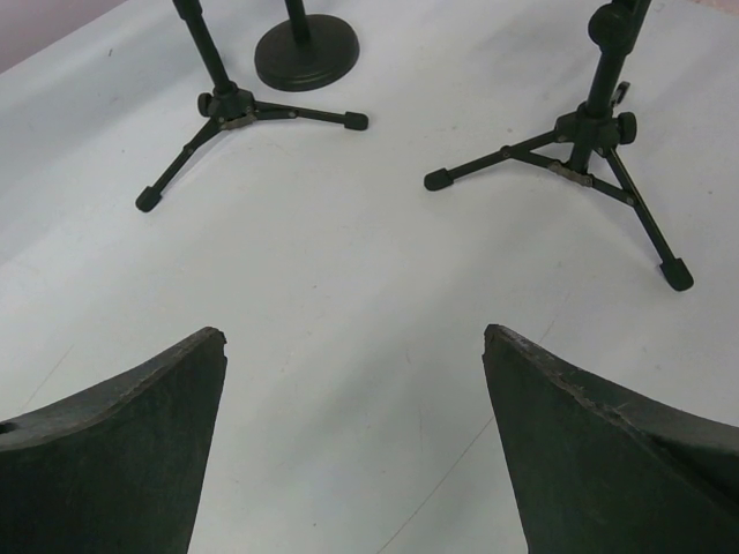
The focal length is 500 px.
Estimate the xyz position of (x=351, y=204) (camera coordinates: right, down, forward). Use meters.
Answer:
(-0.015, -0.059, 0.410)

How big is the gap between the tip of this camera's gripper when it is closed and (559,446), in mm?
69

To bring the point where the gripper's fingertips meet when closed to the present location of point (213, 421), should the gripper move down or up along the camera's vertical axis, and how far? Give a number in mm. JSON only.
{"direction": "down", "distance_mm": 22}

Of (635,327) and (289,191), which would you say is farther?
(289,191)

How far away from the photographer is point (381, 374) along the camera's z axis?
1.090 ft

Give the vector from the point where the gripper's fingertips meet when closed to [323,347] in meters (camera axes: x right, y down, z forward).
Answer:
(-0.027, 0.032, 0.198)

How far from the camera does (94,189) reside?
457mm

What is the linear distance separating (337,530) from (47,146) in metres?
0.47

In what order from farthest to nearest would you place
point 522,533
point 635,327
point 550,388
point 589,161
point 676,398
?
point 589,161 > point 635,327 > point 676,398 > point 522,533 > point 550,388

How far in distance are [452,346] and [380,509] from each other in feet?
0.37

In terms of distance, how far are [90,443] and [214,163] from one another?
41.8cm

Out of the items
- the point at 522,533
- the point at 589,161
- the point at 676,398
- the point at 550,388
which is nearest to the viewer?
the point at 550,388

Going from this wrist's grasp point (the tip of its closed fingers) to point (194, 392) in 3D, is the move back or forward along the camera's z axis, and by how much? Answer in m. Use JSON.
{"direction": "back", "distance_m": 0.032}

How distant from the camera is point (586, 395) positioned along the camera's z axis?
0.303ft

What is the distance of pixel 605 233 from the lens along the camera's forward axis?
14.47 inches

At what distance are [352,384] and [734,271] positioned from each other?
0.27m

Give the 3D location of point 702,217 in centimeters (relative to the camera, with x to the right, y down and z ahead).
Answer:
(24.1, -4.3, 36.5)

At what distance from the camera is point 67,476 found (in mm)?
65

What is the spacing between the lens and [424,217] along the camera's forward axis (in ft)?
1.29

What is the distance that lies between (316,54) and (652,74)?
312 millimetres

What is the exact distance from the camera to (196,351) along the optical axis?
0.392 feet

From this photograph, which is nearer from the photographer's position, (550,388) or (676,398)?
(550,388)

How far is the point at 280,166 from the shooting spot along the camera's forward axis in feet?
1.45

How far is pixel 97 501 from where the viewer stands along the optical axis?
7.3 cm

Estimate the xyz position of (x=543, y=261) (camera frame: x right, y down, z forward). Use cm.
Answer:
(12.5, -1.1, 36.1)

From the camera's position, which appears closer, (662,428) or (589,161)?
(662,428)

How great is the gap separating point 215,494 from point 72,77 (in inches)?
19.98
